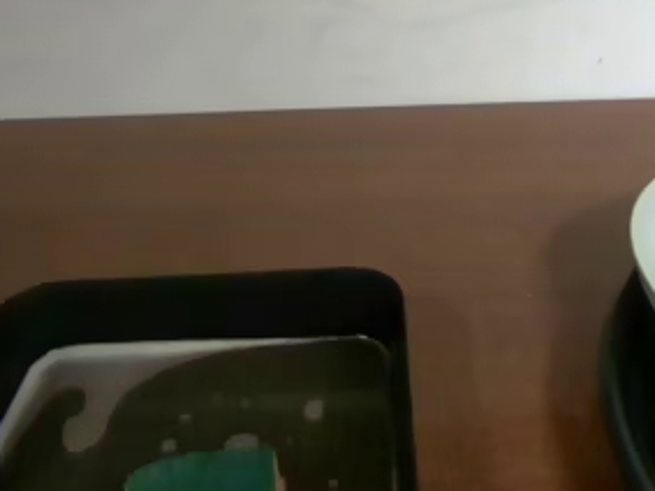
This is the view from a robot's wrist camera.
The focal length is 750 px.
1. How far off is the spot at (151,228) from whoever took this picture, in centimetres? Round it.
Approximately 49 centimetres.
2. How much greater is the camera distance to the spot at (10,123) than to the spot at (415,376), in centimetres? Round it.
31 centimetres, approximately.
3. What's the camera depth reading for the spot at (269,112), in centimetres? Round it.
Approximately 64 centimetres.
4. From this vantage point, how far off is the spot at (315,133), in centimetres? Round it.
About 59 centimetres.
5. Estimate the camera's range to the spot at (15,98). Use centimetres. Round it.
I'd estimate 66 centimetres.
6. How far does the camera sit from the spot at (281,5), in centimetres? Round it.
About 59 centimetres from the camera.
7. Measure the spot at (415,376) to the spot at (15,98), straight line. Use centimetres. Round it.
Straight line: 47 centimetres.
